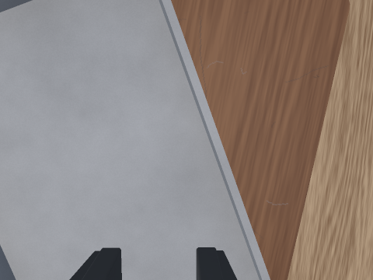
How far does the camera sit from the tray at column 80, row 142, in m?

I'd say 0.170 metres.

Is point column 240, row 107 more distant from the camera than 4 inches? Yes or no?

Yes.

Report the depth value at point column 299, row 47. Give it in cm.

Approximately 17.0 centimetres.

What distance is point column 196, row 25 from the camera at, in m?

About 0.168 metres from the camera.

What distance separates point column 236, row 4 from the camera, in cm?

16.7 centimetres from the camera.

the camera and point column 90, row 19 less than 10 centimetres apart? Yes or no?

No.

